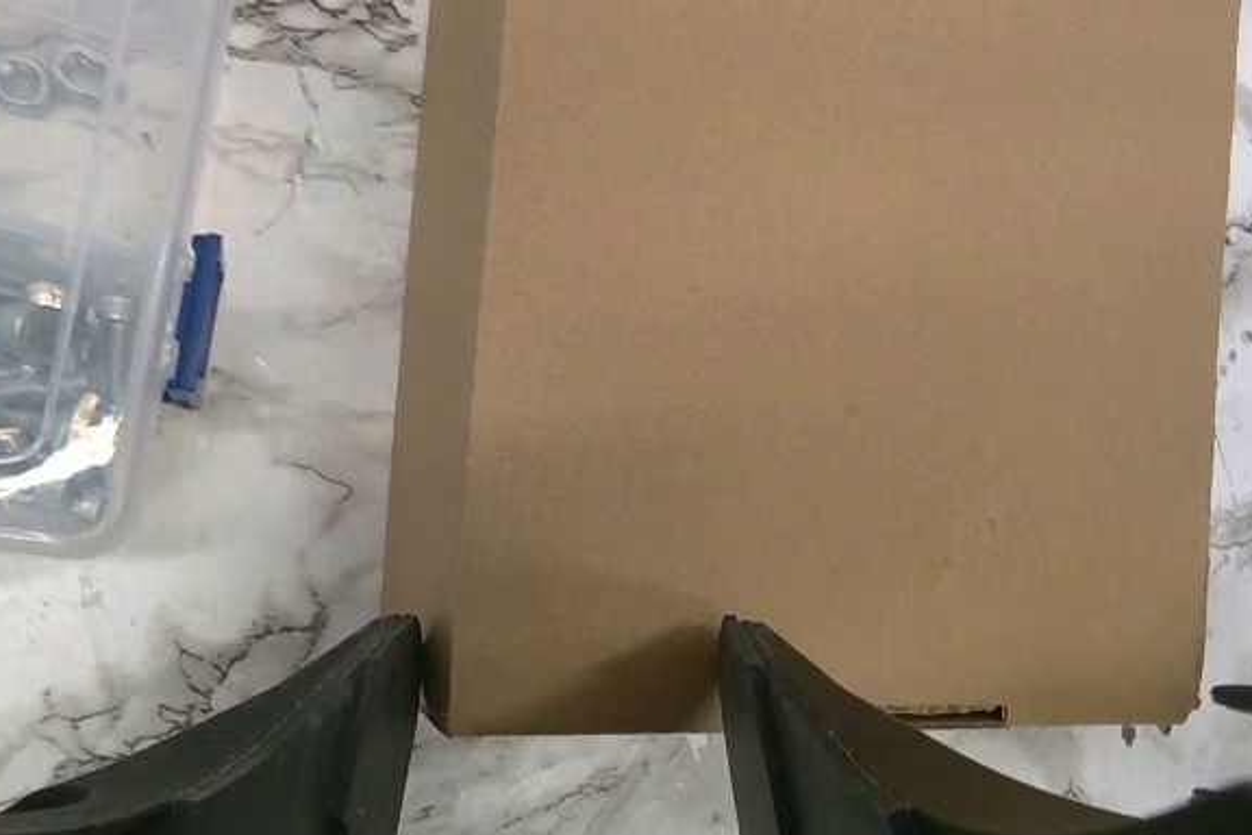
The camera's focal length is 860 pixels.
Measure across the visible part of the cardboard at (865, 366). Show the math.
True size ≈ 18.8 cm
Endpoints: (403, 366), (1213, 366)
Apparent size = 1213 - 403 = 810 px
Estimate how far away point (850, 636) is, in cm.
16.6
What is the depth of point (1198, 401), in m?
0.199
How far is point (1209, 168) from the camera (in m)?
0.199
